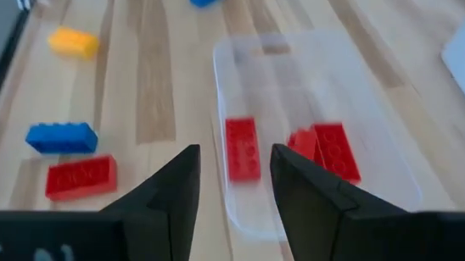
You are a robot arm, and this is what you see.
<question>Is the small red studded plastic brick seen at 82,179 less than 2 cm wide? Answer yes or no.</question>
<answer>No</answer>
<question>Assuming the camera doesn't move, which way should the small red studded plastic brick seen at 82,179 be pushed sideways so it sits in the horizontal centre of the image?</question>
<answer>right</answer>
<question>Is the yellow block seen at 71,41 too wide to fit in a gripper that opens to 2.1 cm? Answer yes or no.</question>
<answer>Yes</answer>
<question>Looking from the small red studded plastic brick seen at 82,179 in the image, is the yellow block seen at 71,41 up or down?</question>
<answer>up</answer>
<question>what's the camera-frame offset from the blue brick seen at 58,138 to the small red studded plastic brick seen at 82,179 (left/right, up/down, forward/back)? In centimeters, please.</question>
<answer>3.3 right, 3.9 down and 1.6 back</answer>
